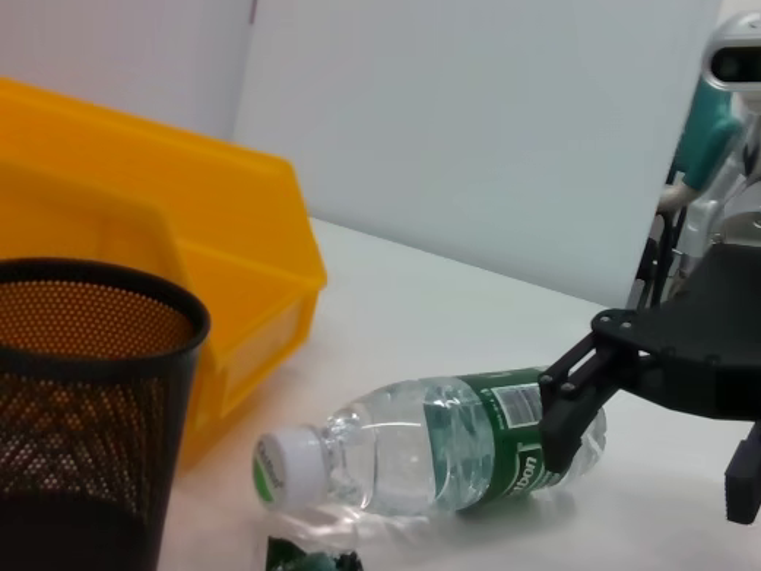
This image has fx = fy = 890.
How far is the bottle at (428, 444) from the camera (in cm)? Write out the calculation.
Actual size ≈ 5.7 cm
Endpoints: (420, 380), (437, 511)
Apparent size = √((437 − 420)² + (511 − 380)²) = 132 px
Depth = focal length × actual size ÷ apparent size = 890 × 5.7 ÷ 132 = 38.4 cm
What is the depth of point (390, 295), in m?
0.679
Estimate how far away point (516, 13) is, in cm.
77.6
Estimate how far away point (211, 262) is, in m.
0.491
